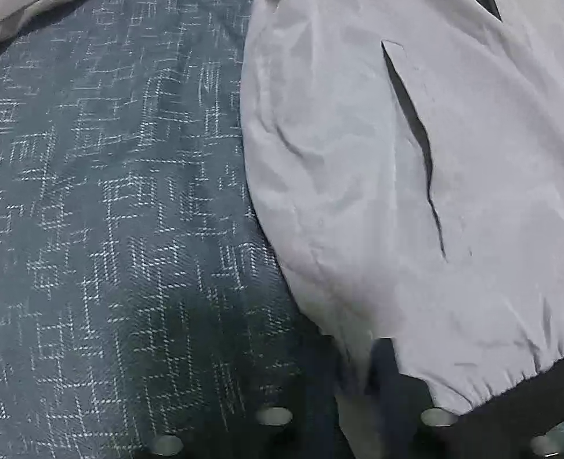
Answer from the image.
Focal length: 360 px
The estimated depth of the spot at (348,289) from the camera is 5.8 in.
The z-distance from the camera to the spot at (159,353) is 5.2 in.
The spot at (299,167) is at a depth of 6.3 in.
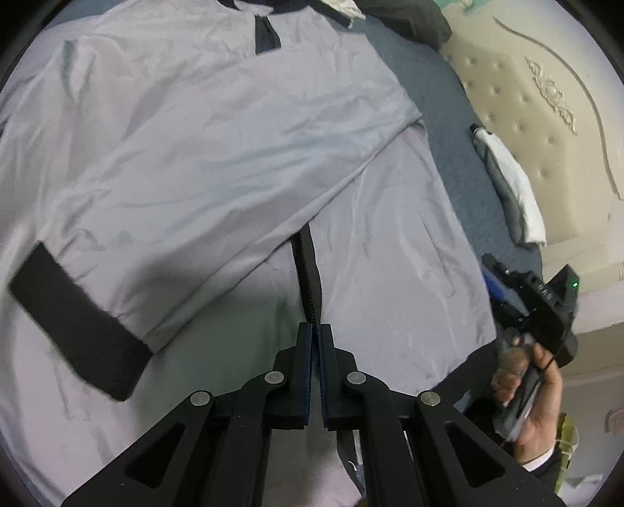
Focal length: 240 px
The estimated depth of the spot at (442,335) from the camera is 7.6 in.
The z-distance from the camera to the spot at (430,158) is 10.9 in.
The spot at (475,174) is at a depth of 16.3 in.
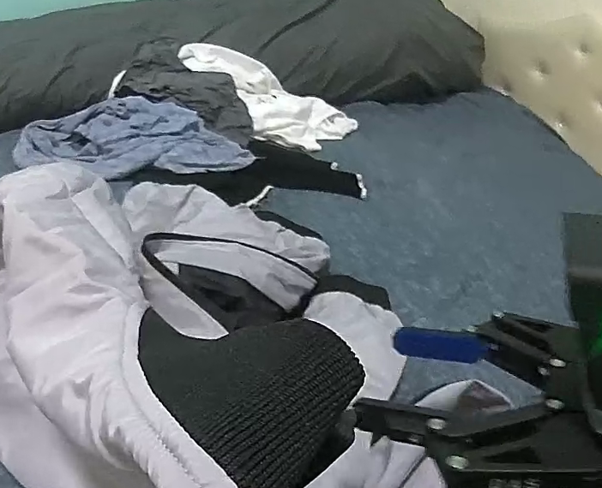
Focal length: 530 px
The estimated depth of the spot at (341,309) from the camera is 20.4 in.
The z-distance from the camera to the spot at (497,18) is 49.6 in.
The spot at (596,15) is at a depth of 39.3 in.
